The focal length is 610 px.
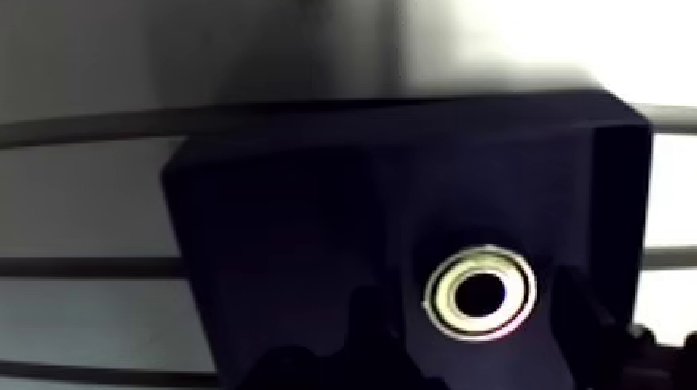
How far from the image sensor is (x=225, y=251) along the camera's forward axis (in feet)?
0.59

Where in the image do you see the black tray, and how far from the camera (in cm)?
[292, 227], 17.9 cm

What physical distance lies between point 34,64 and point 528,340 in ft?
0.61

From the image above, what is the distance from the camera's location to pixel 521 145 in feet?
0.55

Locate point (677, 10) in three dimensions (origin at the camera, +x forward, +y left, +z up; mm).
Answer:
(155, -96, 56)

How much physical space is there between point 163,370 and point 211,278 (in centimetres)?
6.2

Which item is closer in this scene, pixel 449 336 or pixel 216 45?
pixel 216 45

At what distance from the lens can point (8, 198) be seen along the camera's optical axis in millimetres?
187

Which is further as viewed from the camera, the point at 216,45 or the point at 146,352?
the point at 146,352

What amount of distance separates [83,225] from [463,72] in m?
0.13

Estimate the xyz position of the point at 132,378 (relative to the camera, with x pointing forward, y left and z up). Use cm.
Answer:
(22.2, 8.6, -7.1)

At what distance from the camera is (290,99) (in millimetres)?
171

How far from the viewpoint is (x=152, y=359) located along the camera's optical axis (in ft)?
0.70

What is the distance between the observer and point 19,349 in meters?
0.21

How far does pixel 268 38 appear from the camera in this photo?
0.16 meters

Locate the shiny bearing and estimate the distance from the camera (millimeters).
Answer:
(483, 290), 176 millimeters

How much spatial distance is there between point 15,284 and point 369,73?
15.1cm

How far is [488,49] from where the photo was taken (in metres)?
0.16

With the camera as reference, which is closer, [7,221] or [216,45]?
[216,45]
